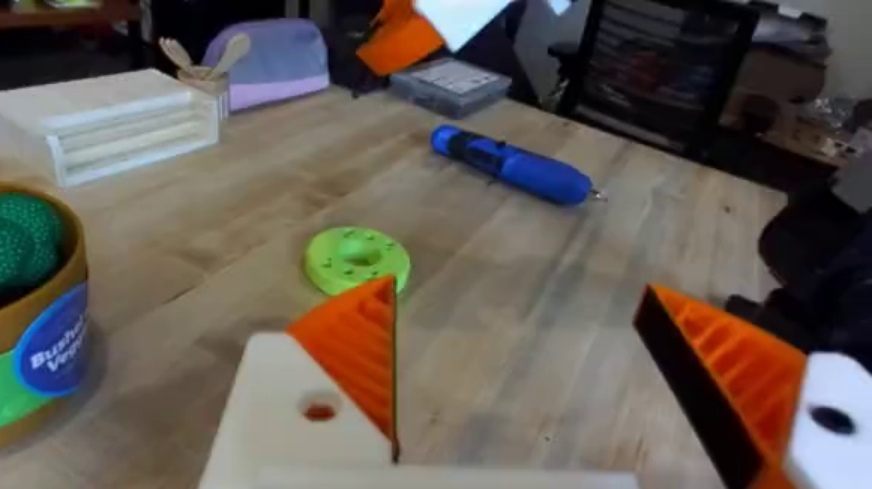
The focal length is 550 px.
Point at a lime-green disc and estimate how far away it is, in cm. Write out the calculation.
Pixel: (353, 254)
Endpoints: (305, 261), (408, 259)
Size in the image = sqrt((408 - 305)**2 + (261 - 259)**2) = 103 px
Real size ~ 8.8 cm
Depth = focal length * real size / size in the image = 550 * 8.8 / 103 = 47.0 cm
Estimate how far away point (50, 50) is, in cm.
278.0
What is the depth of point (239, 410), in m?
0.11
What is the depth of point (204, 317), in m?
0.40
